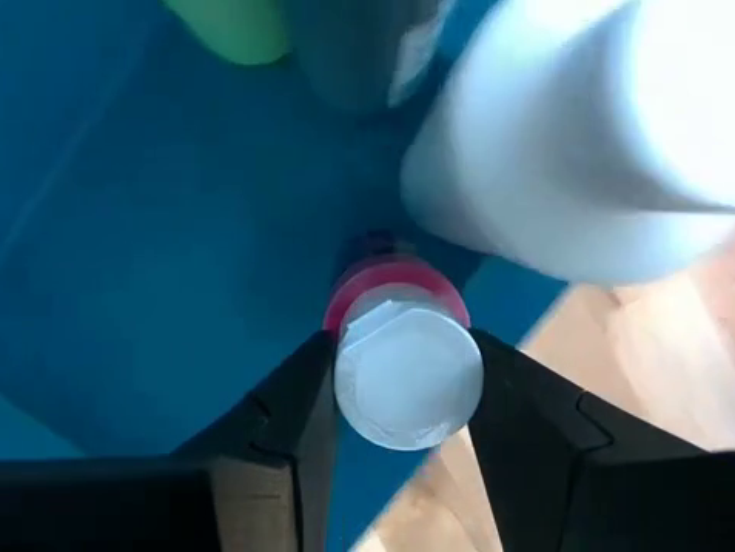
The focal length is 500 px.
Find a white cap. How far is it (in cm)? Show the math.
Location: (409, 364)
Endpoints: (402, 448), (415, 301)
Apparent size = sqrt((415 - 402)**2 + (448 - 301)**2) = 148 px
Real size ~ 2.7 cm
Depth = focal length * real size / apparent size = 500 * 2.7 / 148 = 9.1 cm
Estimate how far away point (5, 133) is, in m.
0.17
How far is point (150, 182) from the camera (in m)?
0.21
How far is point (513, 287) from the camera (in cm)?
17.6
